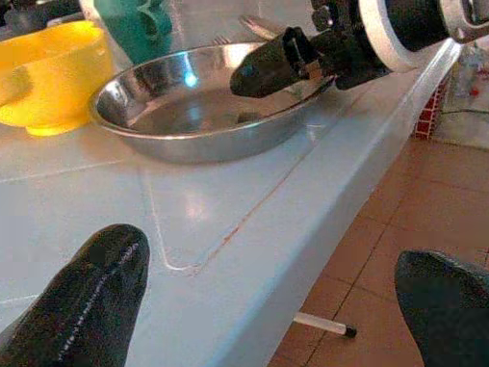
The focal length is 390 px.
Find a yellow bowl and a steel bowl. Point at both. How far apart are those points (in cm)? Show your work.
Yellow bowl: pixel (35, 81), depth ≈ 26.0 cm
Steel bowl: pixel (171, 106), depth ≈ 30.6 cm
Difference in the image plane ≈ 8.4 cm
Depth difference = 30.6 - 26.0 = 4.6 cm
Total distance = √(difference in the image plane² + depth difference²) = √(8.4² + 4.6²) = 9.6 cm
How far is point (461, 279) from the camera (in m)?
0.08
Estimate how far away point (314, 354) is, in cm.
94.4
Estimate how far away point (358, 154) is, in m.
0.22
